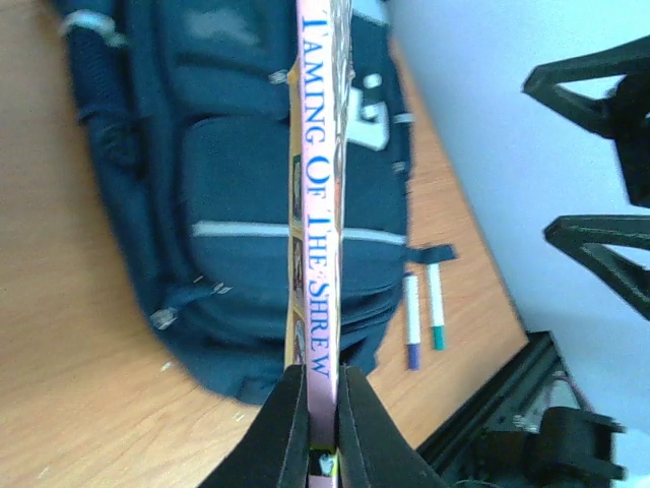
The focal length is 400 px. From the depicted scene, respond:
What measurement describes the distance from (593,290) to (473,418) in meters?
0.335

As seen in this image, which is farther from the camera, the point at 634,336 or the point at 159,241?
the point at 634,336

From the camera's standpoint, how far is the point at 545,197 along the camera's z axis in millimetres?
674

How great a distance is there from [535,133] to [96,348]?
2.290ft

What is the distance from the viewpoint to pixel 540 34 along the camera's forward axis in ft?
2.060

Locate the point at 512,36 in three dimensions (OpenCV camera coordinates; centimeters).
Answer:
(31.9, -35.1, 65.6)

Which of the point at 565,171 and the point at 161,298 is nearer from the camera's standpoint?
the point at 161,298

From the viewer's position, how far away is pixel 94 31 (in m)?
0.298

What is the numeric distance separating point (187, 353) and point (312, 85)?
0.826 ft

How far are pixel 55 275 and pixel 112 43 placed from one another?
183mm

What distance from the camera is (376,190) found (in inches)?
16.62

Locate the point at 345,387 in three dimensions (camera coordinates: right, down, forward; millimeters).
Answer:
(5, 28, 78)

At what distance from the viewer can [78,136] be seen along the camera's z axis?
326 mm

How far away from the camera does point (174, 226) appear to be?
0.299m

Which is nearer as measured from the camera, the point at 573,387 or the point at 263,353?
the point at 263,353

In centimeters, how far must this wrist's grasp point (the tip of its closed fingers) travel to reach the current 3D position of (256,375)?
22.3

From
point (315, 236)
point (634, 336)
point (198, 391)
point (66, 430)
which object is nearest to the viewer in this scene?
point (315, 236)

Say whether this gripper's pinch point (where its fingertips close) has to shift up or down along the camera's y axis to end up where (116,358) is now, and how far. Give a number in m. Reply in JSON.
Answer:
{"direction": "down", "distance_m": 0.048}

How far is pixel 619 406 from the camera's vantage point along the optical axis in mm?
666

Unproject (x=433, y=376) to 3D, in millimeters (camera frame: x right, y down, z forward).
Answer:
(139, 162, 491)

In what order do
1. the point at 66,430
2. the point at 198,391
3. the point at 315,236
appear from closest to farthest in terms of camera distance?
the point at 315,236
the point at 66,430
the point at 198,391

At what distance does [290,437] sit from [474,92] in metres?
0.780

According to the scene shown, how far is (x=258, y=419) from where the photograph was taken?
6.7 centimetres

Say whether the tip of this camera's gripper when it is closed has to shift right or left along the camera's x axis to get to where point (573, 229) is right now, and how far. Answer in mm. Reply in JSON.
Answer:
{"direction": "right", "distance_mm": 108}

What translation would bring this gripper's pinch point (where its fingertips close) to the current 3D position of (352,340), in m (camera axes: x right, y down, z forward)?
(0.028, 0.051, 0.266)

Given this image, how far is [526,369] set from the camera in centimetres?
62.3

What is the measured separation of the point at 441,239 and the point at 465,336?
5.74 inches
